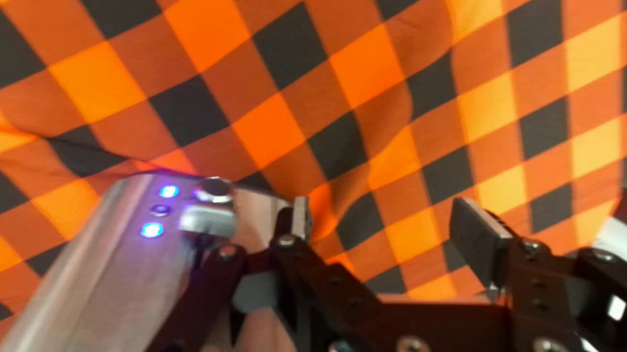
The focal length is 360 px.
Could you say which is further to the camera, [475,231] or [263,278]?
[475,231]

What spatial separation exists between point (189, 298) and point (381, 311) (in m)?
0.049

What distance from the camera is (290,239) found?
0.122m

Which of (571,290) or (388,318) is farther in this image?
(571,290)

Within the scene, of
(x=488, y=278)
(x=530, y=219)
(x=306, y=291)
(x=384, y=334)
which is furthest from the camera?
(x=530, y=219)

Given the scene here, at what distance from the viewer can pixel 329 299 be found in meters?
0.088

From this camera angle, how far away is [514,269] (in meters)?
0.103

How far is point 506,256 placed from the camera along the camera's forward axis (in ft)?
0.400

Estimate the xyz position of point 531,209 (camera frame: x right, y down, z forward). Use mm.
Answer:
(177, 26, 292)

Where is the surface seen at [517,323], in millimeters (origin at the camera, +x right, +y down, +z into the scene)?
(44, 32, 78)

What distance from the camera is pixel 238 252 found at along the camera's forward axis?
0.377 ft

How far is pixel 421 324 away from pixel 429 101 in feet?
0.606

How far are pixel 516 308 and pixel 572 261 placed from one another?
0.174ft

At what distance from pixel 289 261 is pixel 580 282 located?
0.091 metres

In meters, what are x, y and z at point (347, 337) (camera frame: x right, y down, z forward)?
(0.007, 0.036, 0.080)

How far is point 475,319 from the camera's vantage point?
3.54 inches

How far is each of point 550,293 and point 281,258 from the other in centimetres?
7.3

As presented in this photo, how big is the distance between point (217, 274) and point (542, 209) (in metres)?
0.286

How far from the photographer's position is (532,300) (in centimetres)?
8.8

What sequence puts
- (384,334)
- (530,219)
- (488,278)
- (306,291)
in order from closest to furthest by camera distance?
(384,334) → (306,291) → (488,278) → (530,219)

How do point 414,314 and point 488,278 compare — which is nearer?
point 414,314

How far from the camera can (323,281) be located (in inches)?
3.72

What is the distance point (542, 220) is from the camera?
0.299 m
